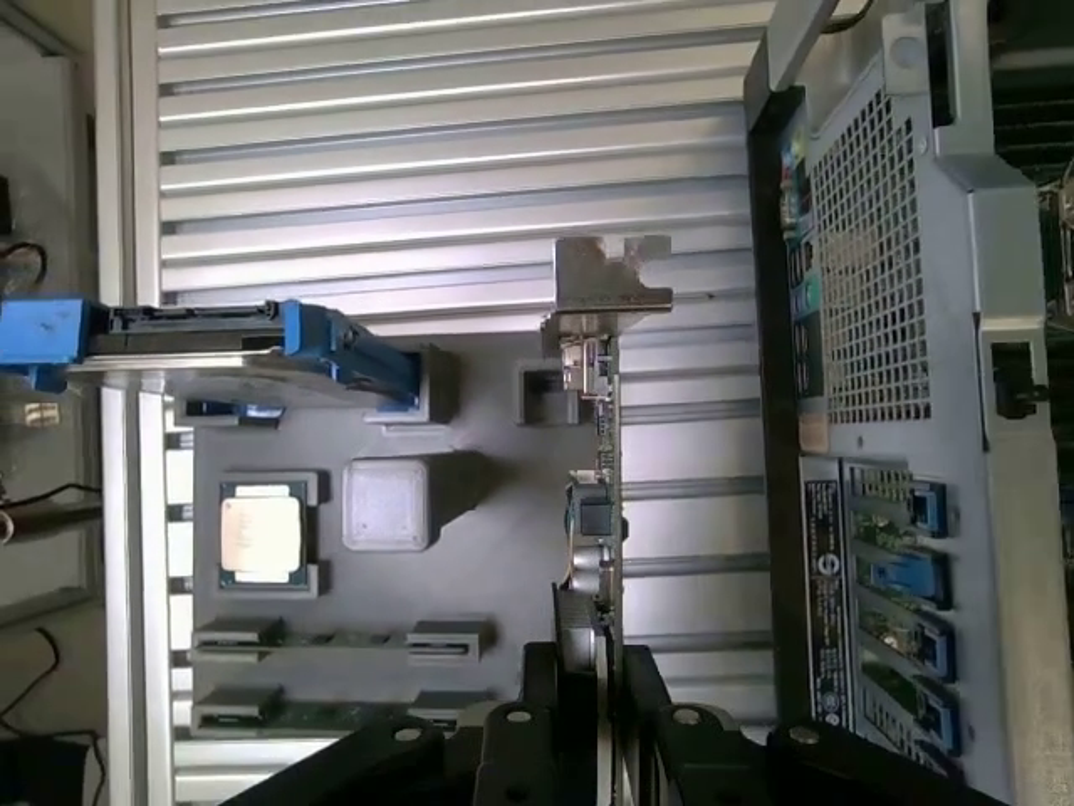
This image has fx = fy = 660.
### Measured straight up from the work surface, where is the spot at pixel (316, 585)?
0.022 m

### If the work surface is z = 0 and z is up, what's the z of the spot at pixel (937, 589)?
0.139 m

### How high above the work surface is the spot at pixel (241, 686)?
0.016 m

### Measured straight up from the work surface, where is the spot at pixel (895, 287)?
0.120 m

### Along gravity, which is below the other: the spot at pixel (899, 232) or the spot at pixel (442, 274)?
The spot at pixel (442, 274)

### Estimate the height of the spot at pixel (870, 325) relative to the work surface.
0.099 m

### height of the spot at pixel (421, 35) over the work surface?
0.000 m

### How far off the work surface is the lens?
0.341 m

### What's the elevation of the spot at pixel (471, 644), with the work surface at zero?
0.029 m

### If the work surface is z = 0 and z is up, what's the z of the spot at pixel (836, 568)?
0.019 m

